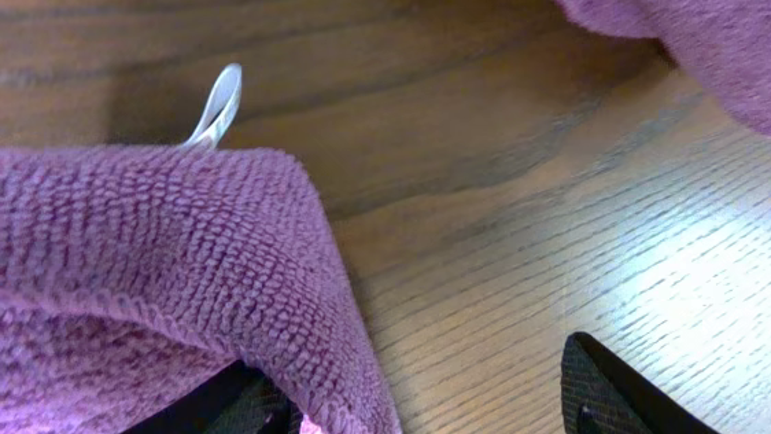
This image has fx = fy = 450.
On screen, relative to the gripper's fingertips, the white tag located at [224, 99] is higher.
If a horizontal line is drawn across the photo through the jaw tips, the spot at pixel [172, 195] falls above it.
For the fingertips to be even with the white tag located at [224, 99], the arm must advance 3.4 centimetres.
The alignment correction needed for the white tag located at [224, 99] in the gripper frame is 5.0 centimetres left and 4.9 centimetres up.
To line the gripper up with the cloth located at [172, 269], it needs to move 4.7 centimetres left.
